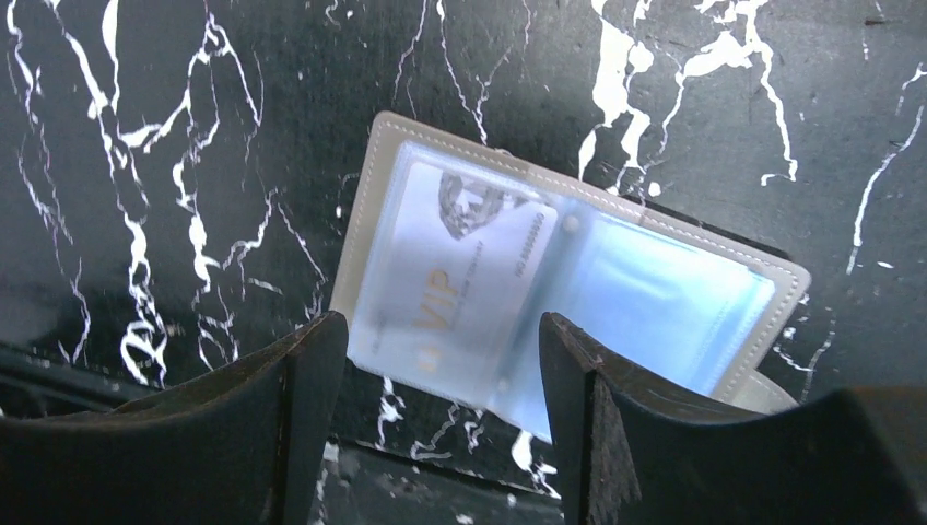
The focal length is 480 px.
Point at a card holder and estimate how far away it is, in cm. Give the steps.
Position in the image: (488, 243)
Edges: (348, 233), (781, 389)
Size in pixels = sqrt((781 - 348)**2 + (389 - 233)**2) = 460 px
True size ~ 17.8 cm
Depth = focal length * true size / size in pixels = 480 * 17.8 / 460 = 18.6 cm
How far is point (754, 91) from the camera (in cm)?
14.9
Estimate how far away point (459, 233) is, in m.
0.17
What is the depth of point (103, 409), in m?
0.26
